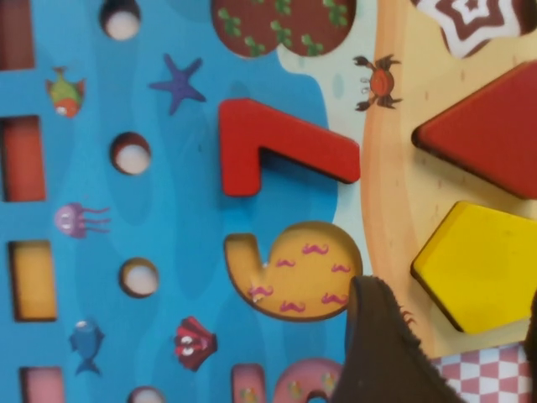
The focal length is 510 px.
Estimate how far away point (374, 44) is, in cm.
14.3
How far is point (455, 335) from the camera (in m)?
0.149
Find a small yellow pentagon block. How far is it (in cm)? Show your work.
Pixel: (476, 266)
Endpoints: (460, 329), (493, 209)
Apparent size = sqrt((493 - 460)^2 + (329 - 209)^2) = 124 px
True size ≈ 3.4 cm
Depth = focal length * true size / apparent size = 510 * 3.4 / 124 = 14.0 cm
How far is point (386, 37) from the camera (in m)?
0.142
